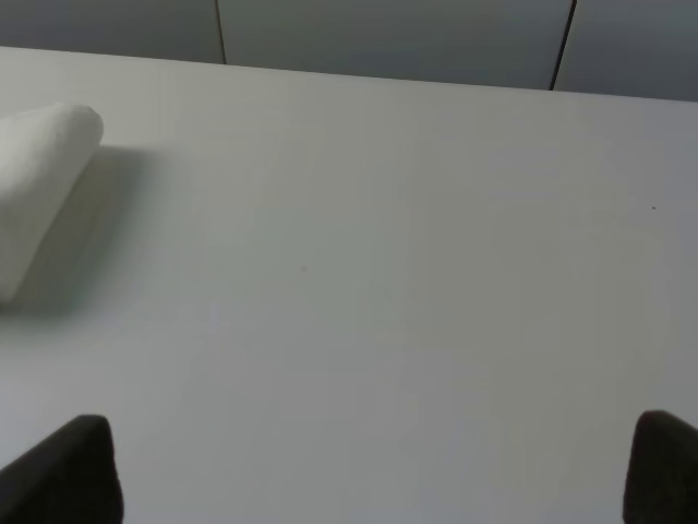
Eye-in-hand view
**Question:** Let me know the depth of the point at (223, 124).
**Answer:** 59.1 cm

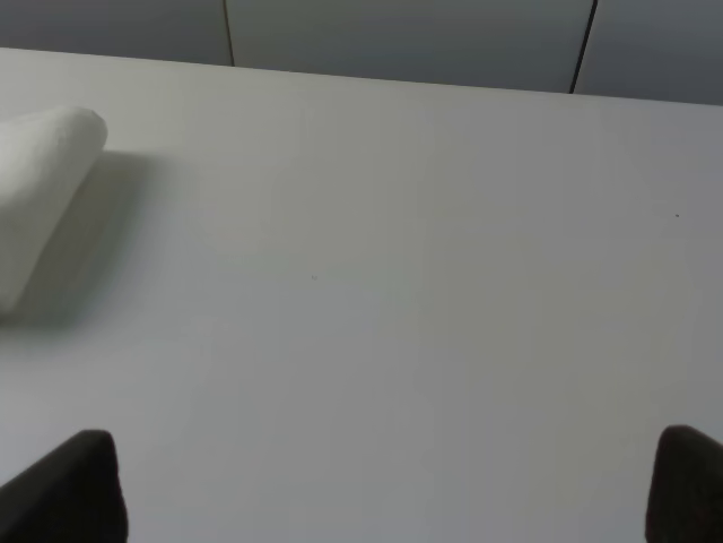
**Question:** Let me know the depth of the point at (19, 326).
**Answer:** 45.0 cm

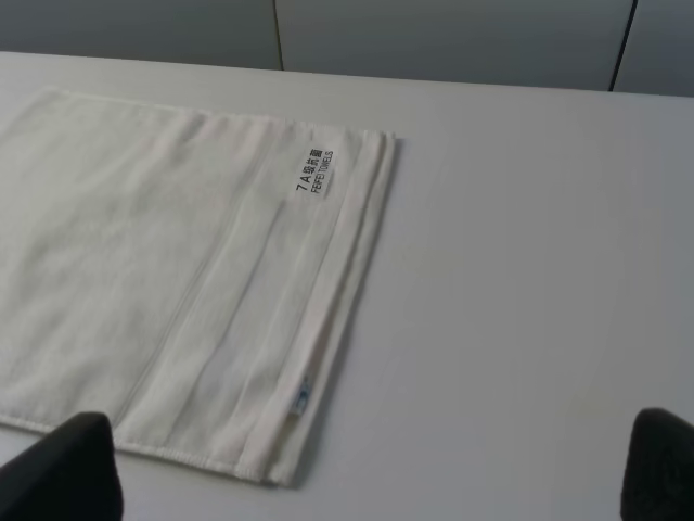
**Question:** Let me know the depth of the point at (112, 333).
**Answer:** 45.4 cm

